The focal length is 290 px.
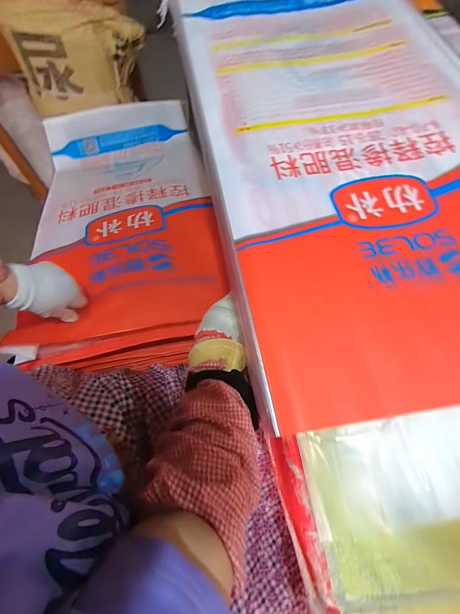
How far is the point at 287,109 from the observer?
0.47 metres

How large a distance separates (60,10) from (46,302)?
0.76 m

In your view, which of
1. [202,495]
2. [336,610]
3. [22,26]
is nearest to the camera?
[202,495]

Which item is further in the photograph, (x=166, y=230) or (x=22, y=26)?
(x=22, y=26)

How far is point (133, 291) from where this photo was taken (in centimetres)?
50.7

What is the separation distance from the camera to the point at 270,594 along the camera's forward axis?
39.1 cm

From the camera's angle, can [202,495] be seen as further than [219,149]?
No

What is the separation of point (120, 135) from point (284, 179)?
71.8cm

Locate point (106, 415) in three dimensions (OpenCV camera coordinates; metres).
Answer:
(-0.147, 0.128, 0.341)

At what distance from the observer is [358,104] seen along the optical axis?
483mm

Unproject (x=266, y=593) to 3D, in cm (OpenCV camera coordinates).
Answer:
(4.6, 37.5, 38.9)

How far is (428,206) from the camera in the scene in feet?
1.33

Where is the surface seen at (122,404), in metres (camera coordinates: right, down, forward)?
(-0.136, 0.123, 0.363)

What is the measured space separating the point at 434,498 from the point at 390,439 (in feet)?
0.19

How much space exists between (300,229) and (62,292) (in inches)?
13.66

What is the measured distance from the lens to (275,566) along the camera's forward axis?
0.41 m

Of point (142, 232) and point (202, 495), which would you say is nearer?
point (202, 495)

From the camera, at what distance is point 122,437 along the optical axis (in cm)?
32.9

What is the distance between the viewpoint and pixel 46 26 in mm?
681

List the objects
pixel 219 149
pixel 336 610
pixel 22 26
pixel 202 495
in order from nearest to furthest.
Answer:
pixel 202 495 < pixel 336 610 < pixel 219 149 < pixel 22 26

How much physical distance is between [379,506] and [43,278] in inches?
18.59

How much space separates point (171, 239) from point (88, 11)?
25.16 inches

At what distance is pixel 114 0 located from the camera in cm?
76.1
